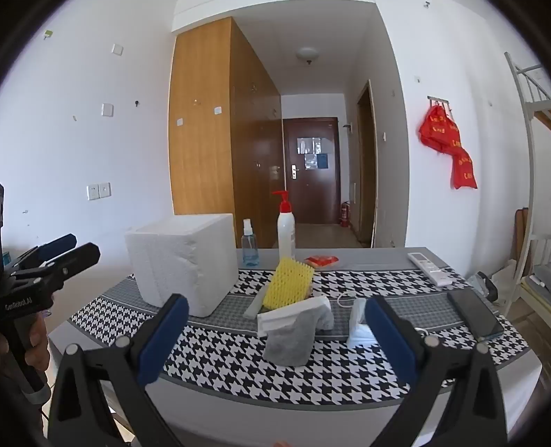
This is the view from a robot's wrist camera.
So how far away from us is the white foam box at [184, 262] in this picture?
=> 32.6 cm
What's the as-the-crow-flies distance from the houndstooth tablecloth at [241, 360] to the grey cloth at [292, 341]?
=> 7.9 cm
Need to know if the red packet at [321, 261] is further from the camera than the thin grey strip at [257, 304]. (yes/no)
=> yes
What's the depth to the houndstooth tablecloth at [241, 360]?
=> 25.3 cm
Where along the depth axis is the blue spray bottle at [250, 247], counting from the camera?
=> 56.7 cm
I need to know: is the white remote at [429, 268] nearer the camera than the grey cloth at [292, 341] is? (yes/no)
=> no
